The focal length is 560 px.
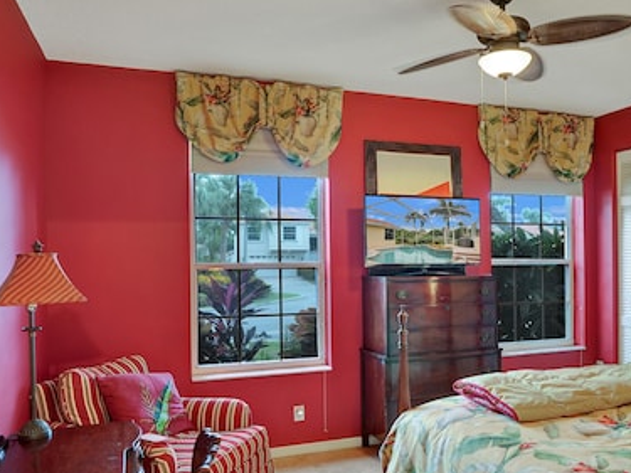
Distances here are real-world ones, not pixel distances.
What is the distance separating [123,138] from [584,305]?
3.92m

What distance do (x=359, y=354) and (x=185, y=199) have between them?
164 cm

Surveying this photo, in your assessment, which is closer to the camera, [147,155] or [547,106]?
[147,155]

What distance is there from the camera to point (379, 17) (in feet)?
9.41

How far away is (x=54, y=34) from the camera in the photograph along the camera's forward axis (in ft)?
10.5

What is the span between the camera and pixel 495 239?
4639mm

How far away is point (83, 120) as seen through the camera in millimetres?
3639

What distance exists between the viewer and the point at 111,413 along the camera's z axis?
9.57 ft

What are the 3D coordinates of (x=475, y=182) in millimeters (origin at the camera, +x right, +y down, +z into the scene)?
(1303, -433, 4455)

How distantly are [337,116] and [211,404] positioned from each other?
6.90 feet

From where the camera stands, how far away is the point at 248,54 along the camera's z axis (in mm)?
3445

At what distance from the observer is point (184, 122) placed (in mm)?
3741

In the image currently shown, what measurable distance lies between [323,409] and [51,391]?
1818mm

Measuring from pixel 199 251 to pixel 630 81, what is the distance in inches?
127

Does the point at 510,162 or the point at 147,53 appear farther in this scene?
the point at 510,162

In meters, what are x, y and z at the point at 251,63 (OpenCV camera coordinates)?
(-0.38, -1.07, 3.59)

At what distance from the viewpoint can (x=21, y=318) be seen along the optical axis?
112 inches

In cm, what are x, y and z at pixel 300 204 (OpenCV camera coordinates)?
(-10, -23, 413)

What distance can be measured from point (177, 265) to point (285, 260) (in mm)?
746

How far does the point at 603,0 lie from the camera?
2.64 m

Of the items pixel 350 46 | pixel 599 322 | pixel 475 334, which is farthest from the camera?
pixel 599 322

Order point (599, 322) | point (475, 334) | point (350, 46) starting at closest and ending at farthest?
point (350, 46)
point (475, 334)
point (599, 322)

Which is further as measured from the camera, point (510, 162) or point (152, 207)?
point (510, 162)
